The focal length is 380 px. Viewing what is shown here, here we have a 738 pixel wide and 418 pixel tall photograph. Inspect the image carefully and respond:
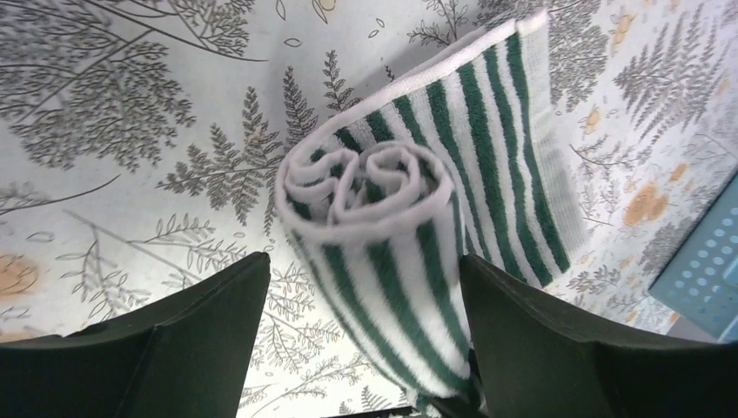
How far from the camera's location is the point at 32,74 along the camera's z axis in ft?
0.39

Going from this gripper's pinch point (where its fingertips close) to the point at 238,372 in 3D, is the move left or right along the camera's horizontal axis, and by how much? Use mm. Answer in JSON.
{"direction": "left", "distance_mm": 39}

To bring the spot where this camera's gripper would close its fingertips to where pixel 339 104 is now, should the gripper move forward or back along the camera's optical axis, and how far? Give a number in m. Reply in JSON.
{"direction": "forward", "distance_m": 0.021}

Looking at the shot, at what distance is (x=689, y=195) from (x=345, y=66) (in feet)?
1.45

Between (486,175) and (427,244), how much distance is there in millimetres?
97

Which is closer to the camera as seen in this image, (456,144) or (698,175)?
(456,144)

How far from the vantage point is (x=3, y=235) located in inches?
5.20

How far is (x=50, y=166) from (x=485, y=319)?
0.16 m

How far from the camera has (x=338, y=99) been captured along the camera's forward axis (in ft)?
0.55

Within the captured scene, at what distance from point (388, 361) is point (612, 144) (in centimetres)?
24.7

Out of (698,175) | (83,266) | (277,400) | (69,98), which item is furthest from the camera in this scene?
(698,175)

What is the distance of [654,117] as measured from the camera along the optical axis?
304mm

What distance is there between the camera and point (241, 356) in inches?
4.67

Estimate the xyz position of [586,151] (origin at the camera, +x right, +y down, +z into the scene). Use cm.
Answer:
(16.1, -4.6, 27.8)

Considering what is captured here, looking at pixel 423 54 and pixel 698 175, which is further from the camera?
pixel 698 175

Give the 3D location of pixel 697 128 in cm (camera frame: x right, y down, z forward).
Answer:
(30.7, -7.8, 34.7)

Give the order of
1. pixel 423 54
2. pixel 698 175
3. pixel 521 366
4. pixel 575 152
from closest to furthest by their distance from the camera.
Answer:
pixel 521 366, pixel 423 54, pixel 575 152, pixel 698 175

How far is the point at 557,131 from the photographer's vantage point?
0.25 metres

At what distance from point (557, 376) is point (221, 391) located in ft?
0.28

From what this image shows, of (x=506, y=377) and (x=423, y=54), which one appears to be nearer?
(x=506, y=377)

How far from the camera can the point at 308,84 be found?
0.524 feet

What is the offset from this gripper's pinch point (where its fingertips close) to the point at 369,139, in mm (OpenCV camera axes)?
(2, -52, 19)

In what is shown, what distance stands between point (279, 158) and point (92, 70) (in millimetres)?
73

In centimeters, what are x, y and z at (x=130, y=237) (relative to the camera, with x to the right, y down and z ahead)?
(-9.8, 1.0, 15.3)

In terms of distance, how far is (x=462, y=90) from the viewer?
0.599 feet

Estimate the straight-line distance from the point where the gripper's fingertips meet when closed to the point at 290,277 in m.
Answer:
0.07

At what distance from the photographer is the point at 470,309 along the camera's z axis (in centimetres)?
13.6
